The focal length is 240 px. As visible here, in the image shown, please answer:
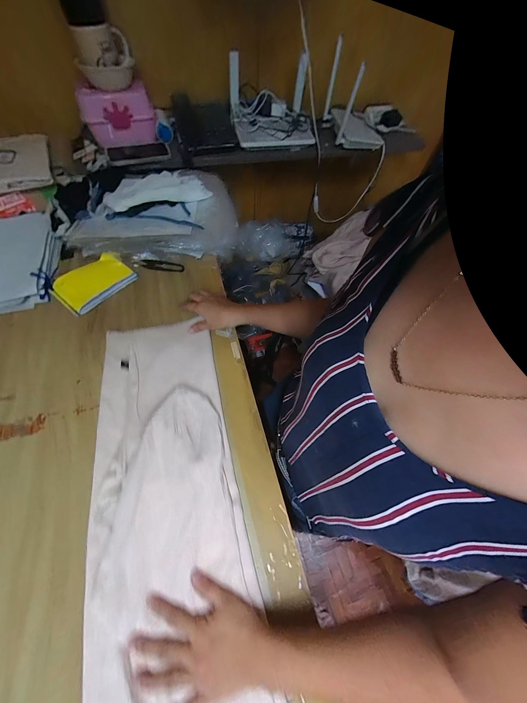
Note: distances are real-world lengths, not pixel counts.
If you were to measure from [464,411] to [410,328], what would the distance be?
69 mm

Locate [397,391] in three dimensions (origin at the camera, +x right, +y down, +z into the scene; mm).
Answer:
(108, 32, 198)

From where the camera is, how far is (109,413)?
1.310 ft

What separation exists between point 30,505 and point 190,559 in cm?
23.9

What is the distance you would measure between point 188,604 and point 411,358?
0.374m

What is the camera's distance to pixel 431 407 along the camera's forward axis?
174 mm

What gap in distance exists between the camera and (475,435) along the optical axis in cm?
15.3

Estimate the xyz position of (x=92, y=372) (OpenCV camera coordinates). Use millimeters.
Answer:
(-310, 39, 445)

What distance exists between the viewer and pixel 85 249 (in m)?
0.536

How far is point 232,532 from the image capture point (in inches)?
12.99

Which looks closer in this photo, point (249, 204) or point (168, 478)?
point (168, 478)

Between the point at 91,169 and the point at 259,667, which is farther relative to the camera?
the point at 91,169

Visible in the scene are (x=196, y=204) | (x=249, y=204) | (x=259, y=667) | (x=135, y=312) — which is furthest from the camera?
(x=249, y=204)

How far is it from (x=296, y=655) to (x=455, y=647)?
0.149m

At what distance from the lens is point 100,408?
401 millimetres

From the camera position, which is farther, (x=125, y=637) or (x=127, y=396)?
(x=127, y=396)

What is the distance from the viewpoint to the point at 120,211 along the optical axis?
0.556m

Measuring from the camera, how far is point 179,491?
33.4 cm

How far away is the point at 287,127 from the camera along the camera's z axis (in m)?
0.727

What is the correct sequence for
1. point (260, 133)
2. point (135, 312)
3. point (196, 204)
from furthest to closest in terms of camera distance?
point (260, 133), point (196, 204), point (135, 312)

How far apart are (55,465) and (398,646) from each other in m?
0.477

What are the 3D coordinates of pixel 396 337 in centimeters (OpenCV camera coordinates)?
(11.1, -1.2, 20.4)

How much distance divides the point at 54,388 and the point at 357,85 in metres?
0.974
